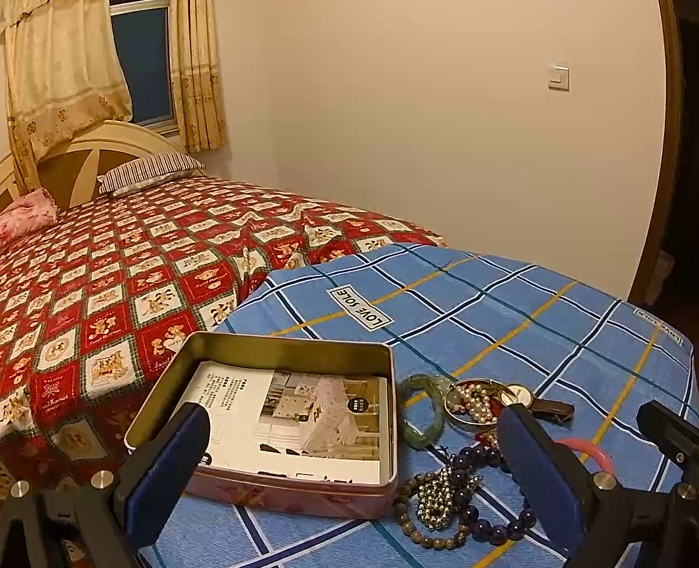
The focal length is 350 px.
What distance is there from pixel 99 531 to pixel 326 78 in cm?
221.1

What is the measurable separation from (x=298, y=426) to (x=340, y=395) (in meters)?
0.05

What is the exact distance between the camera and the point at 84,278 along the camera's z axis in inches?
24.58

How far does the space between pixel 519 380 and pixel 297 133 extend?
2.28m

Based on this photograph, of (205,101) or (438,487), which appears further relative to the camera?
(205,101)

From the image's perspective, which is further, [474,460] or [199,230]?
[199,230]

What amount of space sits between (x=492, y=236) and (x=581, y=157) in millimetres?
560

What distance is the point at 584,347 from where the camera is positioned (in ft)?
1.11

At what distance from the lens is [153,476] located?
0.07m

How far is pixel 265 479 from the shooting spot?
186mm

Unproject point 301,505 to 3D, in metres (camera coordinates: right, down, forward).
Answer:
(-0.033, 0.149, 0.196)

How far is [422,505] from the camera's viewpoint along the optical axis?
7.94 inches

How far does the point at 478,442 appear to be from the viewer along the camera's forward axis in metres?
0.26

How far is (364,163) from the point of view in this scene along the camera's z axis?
1.88 m

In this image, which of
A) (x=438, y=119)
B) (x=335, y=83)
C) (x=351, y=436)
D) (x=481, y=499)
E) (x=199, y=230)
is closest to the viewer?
(x=481, y=499)

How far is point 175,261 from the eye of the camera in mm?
612

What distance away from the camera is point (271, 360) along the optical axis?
332 mm

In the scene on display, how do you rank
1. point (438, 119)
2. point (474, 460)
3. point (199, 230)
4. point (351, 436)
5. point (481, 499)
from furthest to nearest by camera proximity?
point (438, 119) > point (199, 230) > point (351, 436) > point (474, 460) > point (481, 499)

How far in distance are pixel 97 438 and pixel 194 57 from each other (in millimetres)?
2316

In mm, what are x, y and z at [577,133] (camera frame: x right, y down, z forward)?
(852, -586, 998)

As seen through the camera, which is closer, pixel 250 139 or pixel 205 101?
pixel 205 101

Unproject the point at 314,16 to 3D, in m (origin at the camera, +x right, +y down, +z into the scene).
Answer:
(-0.221, -1.690, 1.678)

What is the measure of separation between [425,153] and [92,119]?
1.97m
